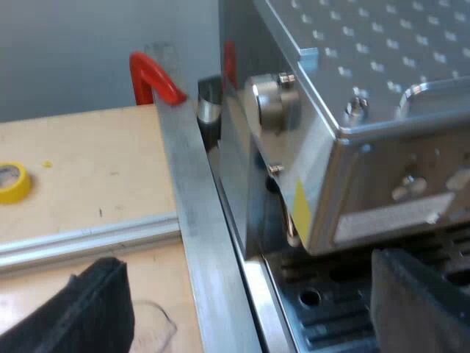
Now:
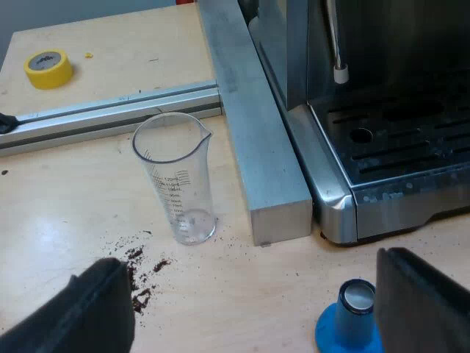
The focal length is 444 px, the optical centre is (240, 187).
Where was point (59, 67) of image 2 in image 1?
[18, 185]
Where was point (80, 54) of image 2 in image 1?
[38, 161]
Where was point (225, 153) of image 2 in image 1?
[185, 290]
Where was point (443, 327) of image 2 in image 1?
on the gripper
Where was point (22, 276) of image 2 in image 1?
out of view
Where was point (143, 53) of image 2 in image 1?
[103, 164]
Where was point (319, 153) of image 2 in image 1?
[274, 315]
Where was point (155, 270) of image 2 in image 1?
out of view
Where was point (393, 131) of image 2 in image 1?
[338, 294]
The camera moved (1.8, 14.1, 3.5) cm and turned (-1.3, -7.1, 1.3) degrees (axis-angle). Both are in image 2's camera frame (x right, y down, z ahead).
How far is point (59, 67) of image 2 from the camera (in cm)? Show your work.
Same point in image 1: (18, 185)
Lens distortion: small
Corrected for the turn = (18, 185) rotated by (1.3, 7.1, -1.3) degrees = (83, 179)
Parallax in y = 179 - 67 = 112 px
Pixels from centre = 179 - 187 = -8 px
Depth = (focal length · move down - pixels from centre · move ahead) / parallax = (444 · 14.1 - (-8) · 3.5) / 112 = (6260.4 - (-28)) / 112 = 6288.4 / 112 = 56.1 cm
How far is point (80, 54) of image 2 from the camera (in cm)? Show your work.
Same point in image 1: (38, 161)
Lens distortion: small
Corrected for the turn = (38, 161) rotated by (1.3, 7.1, -1.3) degrees = (100, 156)
Parallax in y = 156 - 54 = 102 px
Pixels from centre = 156 - 187 = -31 px
Depth = (focal length · move down - pixels from centre · move ahead) / parallax = (444 · 14.1 - (-31) · 3.5) / 102 = (6260.4 - (-108.5)) / 102 = 6368.9 / 102 = 62.4 cm
